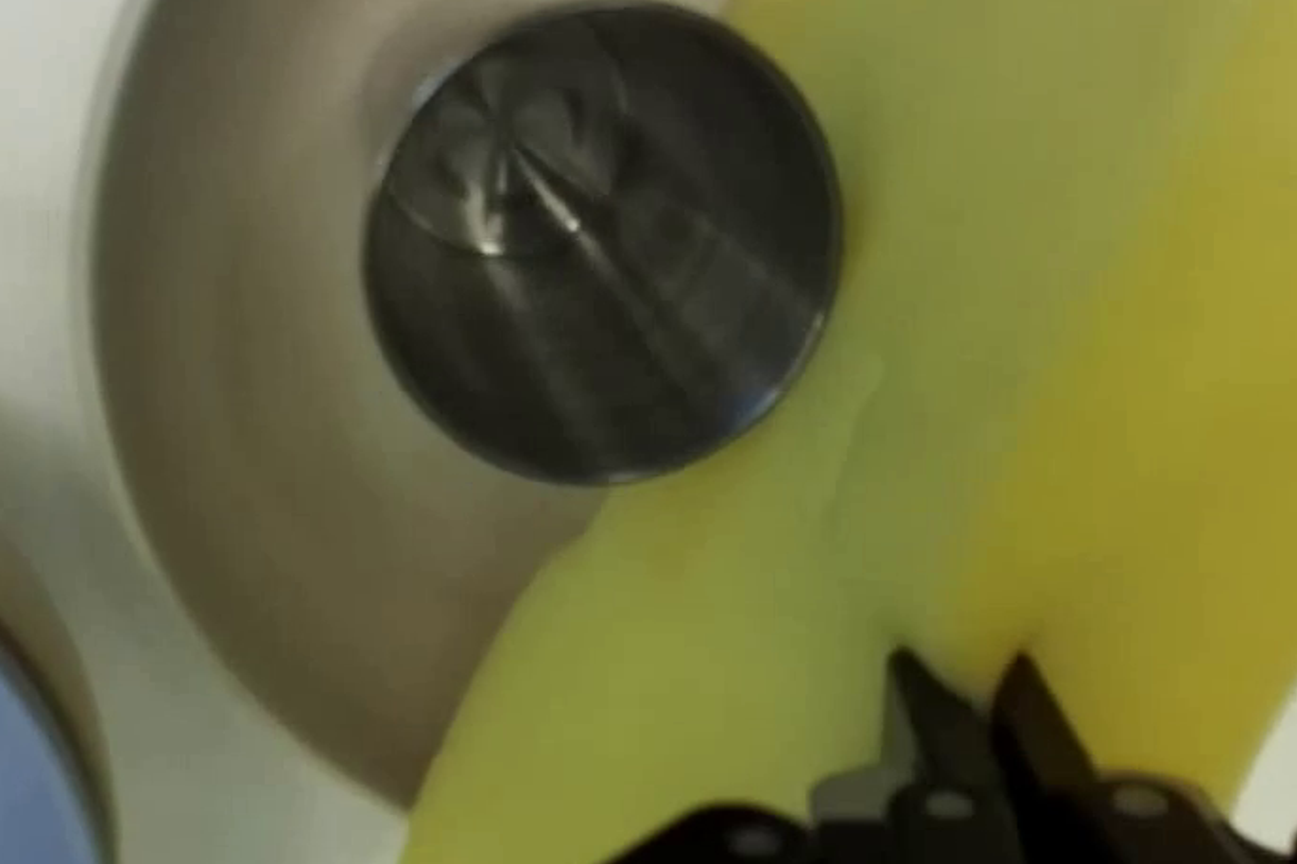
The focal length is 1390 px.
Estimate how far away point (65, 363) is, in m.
0.24
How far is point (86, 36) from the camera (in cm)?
22.2
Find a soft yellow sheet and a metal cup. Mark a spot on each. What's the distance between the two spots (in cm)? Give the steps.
Soft yellow sheet: at (1239, 137), depth ≈ 14.8 cm
Metal cup: at (602, 231), depth ≈ 17.6 cm
Gap across the image ≈ 7.0 cm
Depth gap = 17.6 - 14.8 = 2.8 cm
Distance = √(gap across the image² + depth gap²) = √(7.0² + 2.8²) = 7.5 cm
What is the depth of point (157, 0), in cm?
19.6
